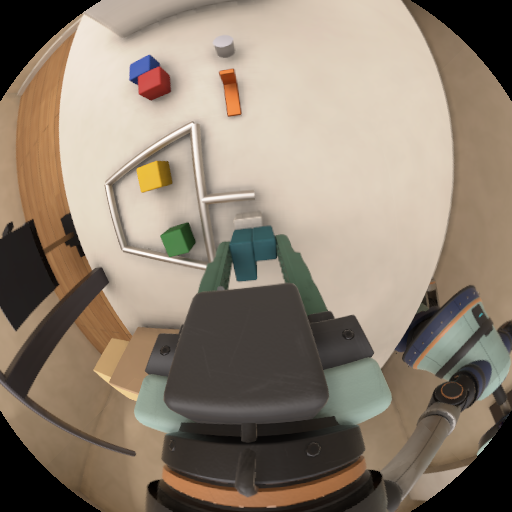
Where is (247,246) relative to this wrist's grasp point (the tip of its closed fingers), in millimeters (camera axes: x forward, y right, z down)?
(-17, -5, 1)

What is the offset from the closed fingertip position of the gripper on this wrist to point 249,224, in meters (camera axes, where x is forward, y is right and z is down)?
(0.016, -0.005, -0.023)

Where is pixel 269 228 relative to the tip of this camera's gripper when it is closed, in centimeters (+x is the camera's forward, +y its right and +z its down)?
(0.6, 1.5, -1.7)

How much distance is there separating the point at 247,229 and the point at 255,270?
0.04 m

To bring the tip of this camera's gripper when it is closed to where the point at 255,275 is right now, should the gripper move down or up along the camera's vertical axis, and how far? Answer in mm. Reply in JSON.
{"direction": "down", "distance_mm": 27}

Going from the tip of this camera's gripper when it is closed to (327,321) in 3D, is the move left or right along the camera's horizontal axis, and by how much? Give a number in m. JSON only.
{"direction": "right", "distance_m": 0.029}

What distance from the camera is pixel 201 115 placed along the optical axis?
15.3 cm

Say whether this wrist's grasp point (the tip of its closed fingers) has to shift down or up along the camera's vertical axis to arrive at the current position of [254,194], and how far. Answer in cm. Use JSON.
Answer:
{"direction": "up", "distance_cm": 6.0}

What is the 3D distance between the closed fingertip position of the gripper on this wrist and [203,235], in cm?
7.7

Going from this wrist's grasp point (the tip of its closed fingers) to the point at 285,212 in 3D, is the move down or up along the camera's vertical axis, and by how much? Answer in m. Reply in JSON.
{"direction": "up", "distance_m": 0.042}

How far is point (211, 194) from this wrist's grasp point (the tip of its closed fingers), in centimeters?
8.0

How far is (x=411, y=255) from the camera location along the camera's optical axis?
0.23 metres

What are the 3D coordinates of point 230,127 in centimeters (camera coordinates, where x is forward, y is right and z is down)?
(16.2, -2.8, -14.2)

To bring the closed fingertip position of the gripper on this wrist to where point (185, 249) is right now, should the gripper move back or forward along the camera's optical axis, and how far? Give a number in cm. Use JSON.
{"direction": "forward", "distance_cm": 2.8}

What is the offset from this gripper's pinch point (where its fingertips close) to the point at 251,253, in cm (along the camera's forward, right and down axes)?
(-1.4, -0.2, 0.7)

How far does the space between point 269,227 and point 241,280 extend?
59 mm

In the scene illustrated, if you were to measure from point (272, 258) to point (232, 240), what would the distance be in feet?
0.13

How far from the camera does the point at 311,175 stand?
0.19 m

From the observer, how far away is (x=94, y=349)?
6.130 feet

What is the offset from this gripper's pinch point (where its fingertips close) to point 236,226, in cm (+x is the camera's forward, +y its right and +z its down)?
(1.7, -1.8, -2.1)
